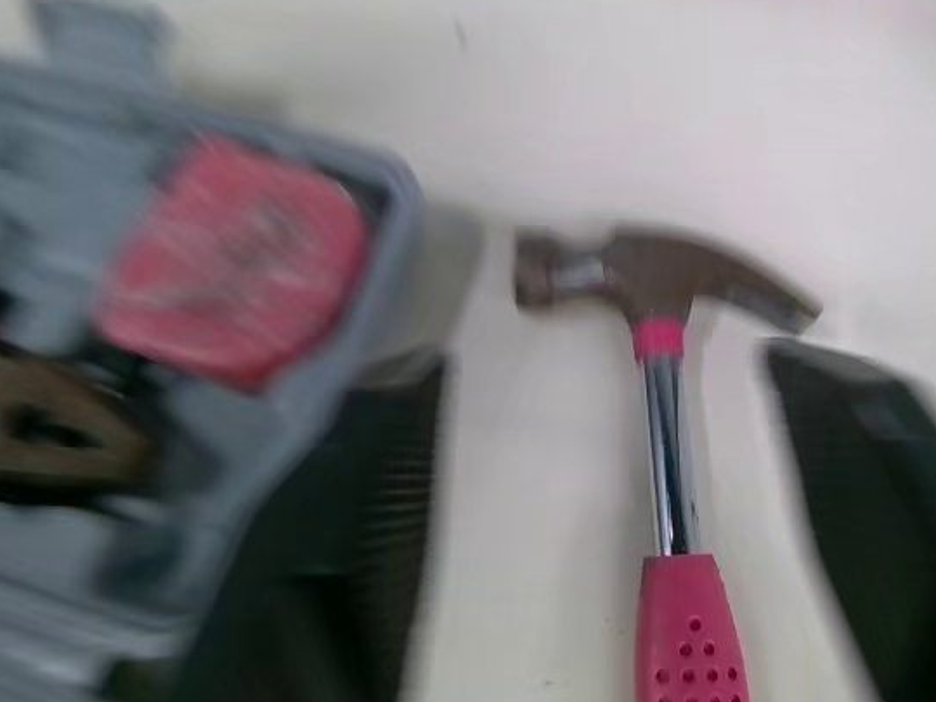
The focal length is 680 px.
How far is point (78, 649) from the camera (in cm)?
12.5
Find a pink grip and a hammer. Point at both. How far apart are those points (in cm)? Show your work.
Pink grip: pixel (690, 673), depth ≈ 12.8 cm
Hammer: pixel (647, 274), depth ≈ 16.7 cm
Difference across the image ≈ 7.8 cm
Depth difference = 16.7 − 12.8 = 3.9 cm
Straight-line distance = √(difference across the image² + depth difference²) = √(7.8² + 3.9²) = 8.7 cm
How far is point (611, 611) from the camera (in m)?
0.142
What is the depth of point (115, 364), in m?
0.156
